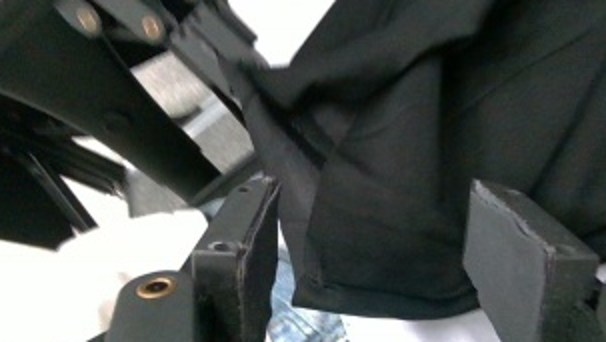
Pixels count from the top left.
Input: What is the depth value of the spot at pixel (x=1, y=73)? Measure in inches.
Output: 13.6 inches or so.
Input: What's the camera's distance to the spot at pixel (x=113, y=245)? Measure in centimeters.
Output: The camera is 30.8 centimeters from the spot at pixel (x=113, y=245).
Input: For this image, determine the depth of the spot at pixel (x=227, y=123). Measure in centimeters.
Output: Approximately 122.3 centimeters.
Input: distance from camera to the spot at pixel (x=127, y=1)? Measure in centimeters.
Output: Around 15.9 centimeters.
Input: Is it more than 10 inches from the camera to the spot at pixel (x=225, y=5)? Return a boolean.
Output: false
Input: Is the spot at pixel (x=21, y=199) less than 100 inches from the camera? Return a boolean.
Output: true
